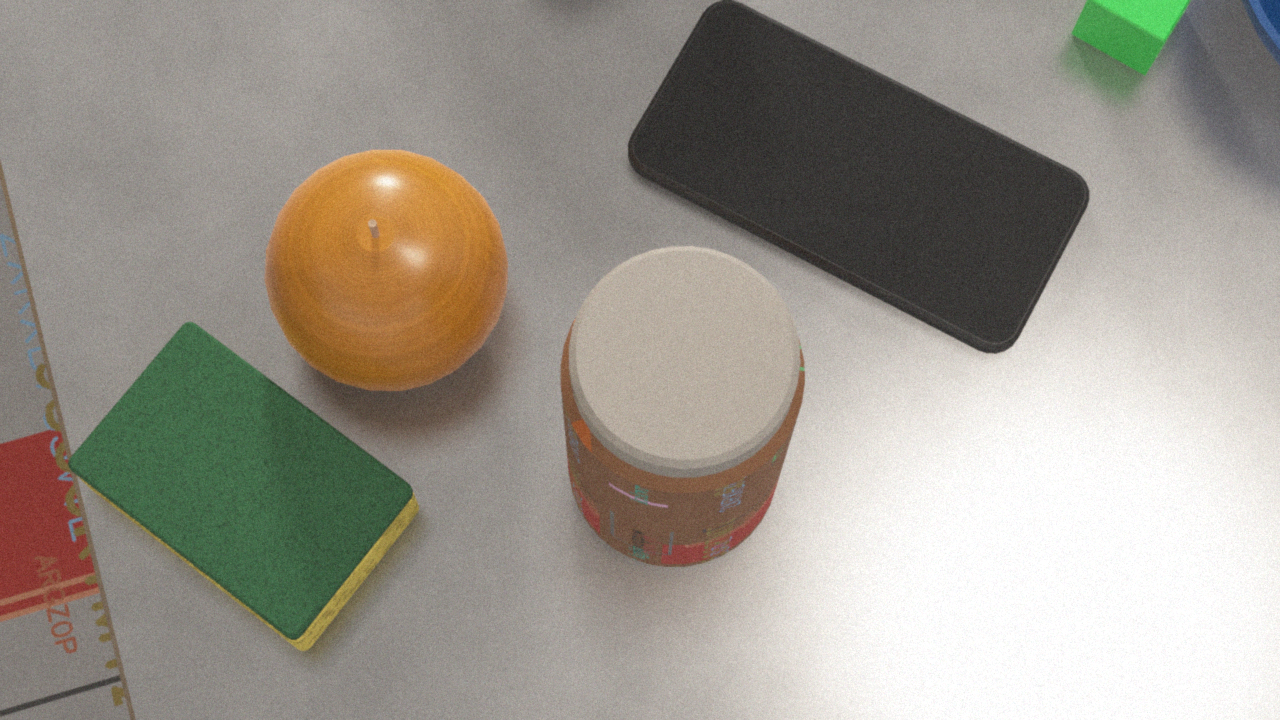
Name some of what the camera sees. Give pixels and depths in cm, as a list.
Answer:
- phone (859, 175): 76.8 cm
- sponge (246, 485): 71.5 cm

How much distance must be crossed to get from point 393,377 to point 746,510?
12.0cm

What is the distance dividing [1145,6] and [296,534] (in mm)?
333

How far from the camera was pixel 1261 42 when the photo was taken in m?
0.792

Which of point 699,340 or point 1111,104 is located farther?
point 1111,104

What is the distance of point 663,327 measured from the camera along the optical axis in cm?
61.9

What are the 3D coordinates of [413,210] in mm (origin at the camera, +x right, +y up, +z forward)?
(-70, 46, 698)

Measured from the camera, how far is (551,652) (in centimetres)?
73.1

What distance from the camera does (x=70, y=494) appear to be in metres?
1.458

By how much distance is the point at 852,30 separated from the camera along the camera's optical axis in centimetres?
79.2

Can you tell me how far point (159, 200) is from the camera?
0.772 m

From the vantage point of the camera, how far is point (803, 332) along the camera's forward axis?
2.497 feet

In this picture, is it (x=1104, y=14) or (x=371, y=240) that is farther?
(x=1104, y=14)

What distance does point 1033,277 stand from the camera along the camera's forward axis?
759 mm

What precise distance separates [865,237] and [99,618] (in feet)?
2.691

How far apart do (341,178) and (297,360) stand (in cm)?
8.0

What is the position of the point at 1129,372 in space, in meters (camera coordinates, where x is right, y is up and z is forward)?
(0.165, -0.004, 0.758)
